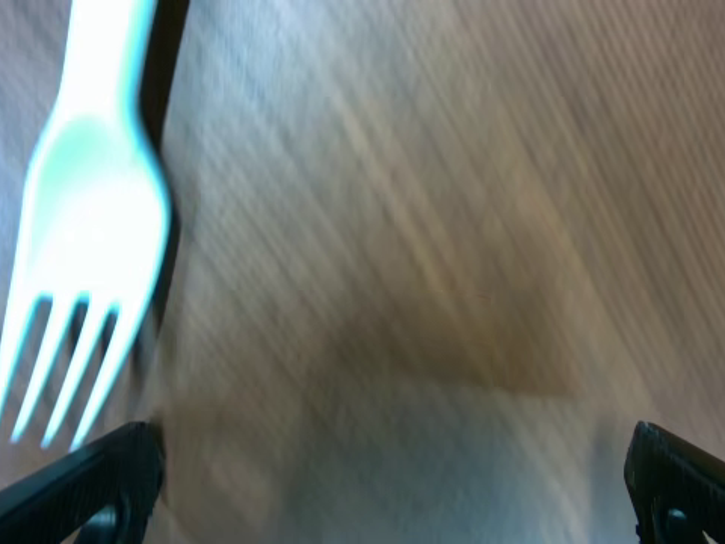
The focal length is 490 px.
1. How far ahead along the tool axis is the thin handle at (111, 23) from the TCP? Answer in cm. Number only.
2.8
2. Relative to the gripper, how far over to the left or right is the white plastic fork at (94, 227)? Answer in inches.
left by 2.2
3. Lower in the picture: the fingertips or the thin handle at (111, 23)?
The fingertips
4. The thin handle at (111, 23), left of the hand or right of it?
left
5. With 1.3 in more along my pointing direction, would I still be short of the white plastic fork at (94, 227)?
No
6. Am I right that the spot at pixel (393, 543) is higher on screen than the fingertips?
No
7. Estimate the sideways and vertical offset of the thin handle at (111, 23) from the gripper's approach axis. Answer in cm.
left by 5.1, up by 7.4
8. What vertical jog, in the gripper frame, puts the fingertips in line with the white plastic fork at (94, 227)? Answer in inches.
up by 1.5
